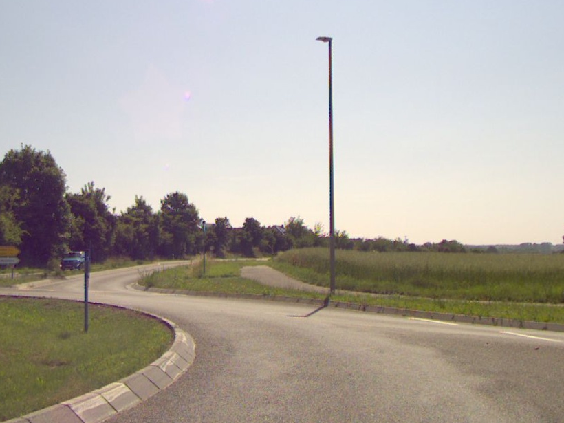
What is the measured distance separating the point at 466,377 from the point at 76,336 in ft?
19.2

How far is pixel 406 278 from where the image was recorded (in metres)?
28.9

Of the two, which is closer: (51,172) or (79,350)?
(79,350)

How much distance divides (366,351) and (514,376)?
2250 millimetres

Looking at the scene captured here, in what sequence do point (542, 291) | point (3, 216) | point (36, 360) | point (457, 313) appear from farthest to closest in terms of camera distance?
1. point (3, 216)
2. point (542, 291)
3. point (457, 313)
4. point (36, 360)

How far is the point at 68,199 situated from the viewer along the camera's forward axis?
73144 millimetres

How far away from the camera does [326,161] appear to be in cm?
2270

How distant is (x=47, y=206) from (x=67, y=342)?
51069mm

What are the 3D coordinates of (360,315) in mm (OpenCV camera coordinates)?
(1744, 2330, 16404)

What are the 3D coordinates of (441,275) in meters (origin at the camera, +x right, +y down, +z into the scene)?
(6.22, 2.50, 29.17)

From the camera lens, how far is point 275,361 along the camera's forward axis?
823 centimetres

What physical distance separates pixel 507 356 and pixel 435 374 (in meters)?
2.17

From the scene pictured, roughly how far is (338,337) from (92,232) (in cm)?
6605

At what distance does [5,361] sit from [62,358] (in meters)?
0.87

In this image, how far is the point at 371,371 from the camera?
27.3 ft

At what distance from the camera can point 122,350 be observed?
9.02 metres

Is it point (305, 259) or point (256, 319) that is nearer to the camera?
point (256, 319)

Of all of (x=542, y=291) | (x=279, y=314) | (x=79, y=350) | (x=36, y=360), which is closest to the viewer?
(x=36, y=360)

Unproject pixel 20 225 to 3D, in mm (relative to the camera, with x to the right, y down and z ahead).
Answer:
(-22099, 1085, 54692)

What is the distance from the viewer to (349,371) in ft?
26.7

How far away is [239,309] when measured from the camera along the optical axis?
54.3ft

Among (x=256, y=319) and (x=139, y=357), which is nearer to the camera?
(x=139, y=357)

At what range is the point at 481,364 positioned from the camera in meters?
9.10
